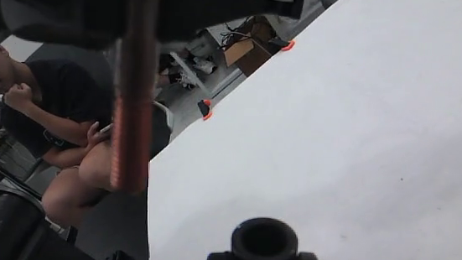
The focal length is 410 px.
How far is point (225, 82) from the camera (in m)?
2.77
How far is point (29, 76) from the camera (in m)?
1.56
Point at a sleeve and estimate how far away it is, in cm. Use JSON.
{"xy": [88, 101], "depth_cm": 167.1}
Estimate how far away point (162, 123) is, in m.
1.95
